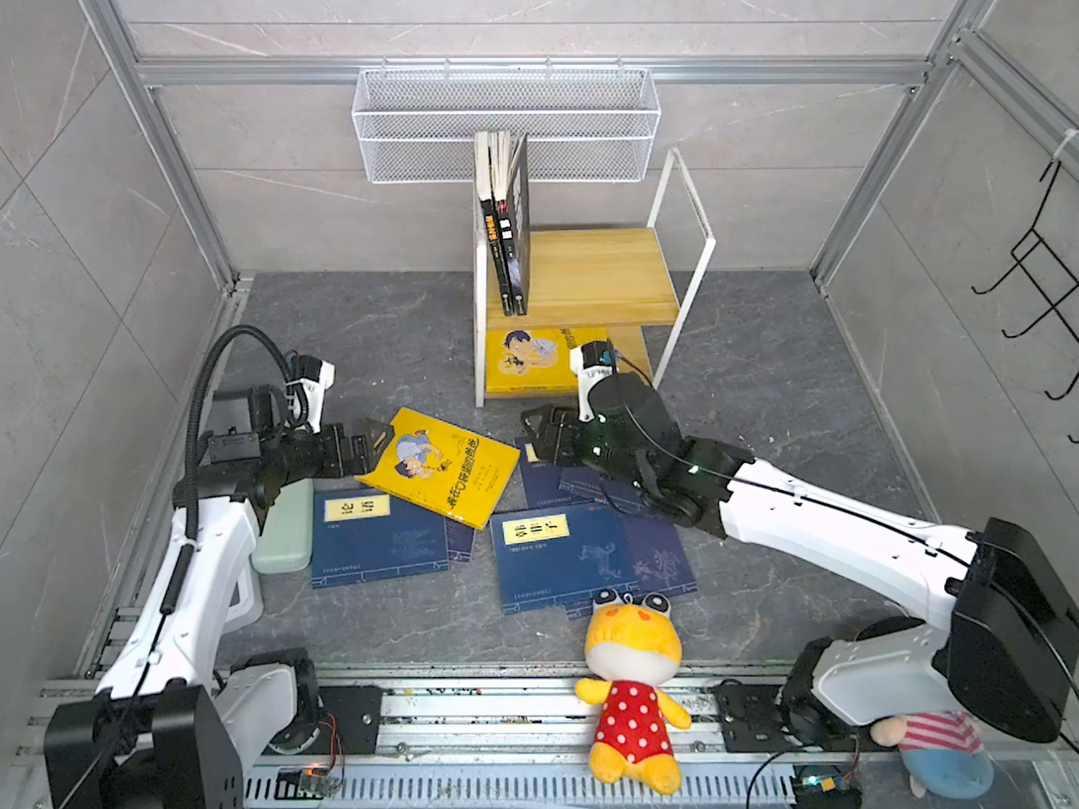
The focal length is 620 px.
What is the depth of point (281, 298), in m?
1.199
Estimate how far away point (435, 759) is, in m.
0.725
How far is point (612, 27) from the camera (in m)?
0.904
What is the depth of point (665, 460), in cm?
61.9
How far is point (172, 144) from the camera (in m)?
1.022
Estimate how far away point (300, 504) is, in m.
0.895
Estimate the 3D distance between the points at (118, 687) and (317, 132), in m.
0.836
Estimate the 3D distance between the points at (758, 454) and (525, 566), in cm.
41.7
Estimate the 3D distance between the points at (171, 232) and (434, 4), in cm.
59.1
